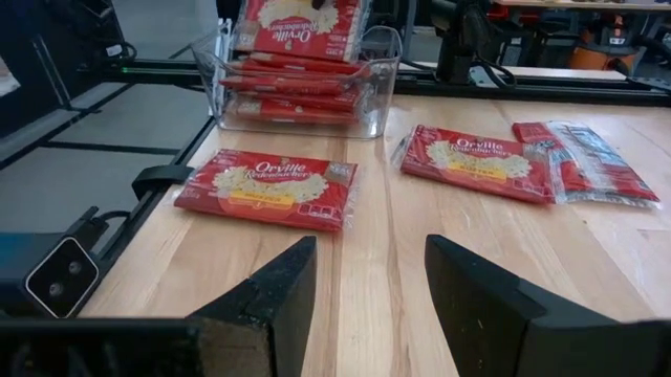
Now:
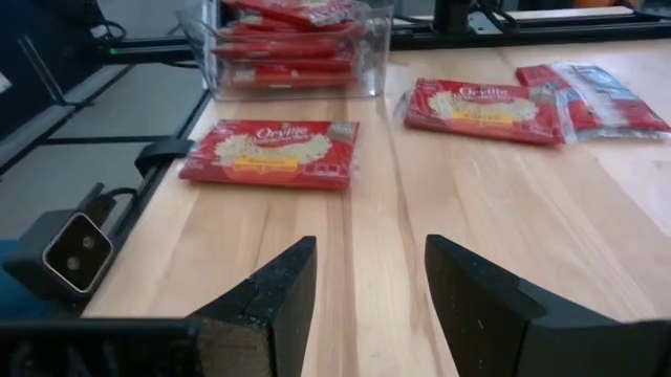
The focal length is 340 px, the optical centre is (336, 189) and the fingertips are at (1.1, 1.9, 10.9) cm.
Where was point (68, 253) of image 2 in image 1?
[52, 279]
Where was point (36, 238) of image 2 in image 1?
[22, 261]
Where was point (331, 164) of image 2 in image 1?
[326, 206]
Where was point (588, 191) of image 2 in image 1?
[575, 254]
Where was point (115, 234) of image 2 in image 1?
[103, 258]
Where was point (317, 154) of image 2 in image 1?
[313, 194]
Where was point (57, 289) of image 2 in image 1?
[35, 315]
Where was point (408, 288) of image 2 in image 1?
[391, 341]
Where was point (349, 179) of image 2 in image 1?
[342, 222]
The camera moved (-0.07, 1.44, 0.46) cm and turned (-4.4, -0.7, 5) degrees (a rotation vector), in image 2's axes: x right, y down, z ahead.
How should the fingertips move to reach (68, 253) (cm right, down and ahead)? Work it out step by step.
Same point in image 1: (52, 279)
Lens distortion: small
With the camera's turn undone = (52, 279) rotated by (4.4, 0.7, -5) degrees = (72, 274)
Disparity in y = 274 - 253 = 21 px
Pixels from centre = 274 - 189 = 85 px
Depth = (focal length × move down - pixels from centre × move ahead) / disparity = (340 × 1.44 - 85 × 0.46) / 21 = (489.6 - 39.1) / 21 = 450.5 / 21 = 21.5 cm
Right of the camera ≈ -17.2 cm
Down from the camera ≈ 4.1 cm
From the fingertips = (right, down, depth) - fingertips = (-17.2, 4.1, 21.5) - (1.1, 1.9, 10.9) = (-18.3, 2.2, 10.6) cm
If I closed now, would that point be between the fingertips? no
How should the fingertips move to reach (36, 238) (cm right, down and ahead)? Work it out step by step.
Same point in image 1: (22, 261)
Lens distortion: small
With the camera's turn undone = (22, 261) rotated by (4.4, 0.7, -5) degrees = (41, 260)
Disparity in y = 260 - 238 = 22 px
Pixels from centre = 260 - 189 = 71 px
Depth = (focal length × move down - pixels from centre × move ahead) / disparity = (340 × 1.44 - 71 × 0.46) / 22 = (489.6 - 32.66) / 22 = 456.94 / 22 = 20.8 cm
Right of the camera ≈ -18.7 cm
Down from the camera ≈ 3.0 cm
From the fingertips = (right, down, depth) - fingertips = (-18.7, 3.0, 20.8) - (1.1, 1.9, 10.9) = (-19.8, 1.1, 9.9) cm
If I closed now, would that point be between the fingertips? no
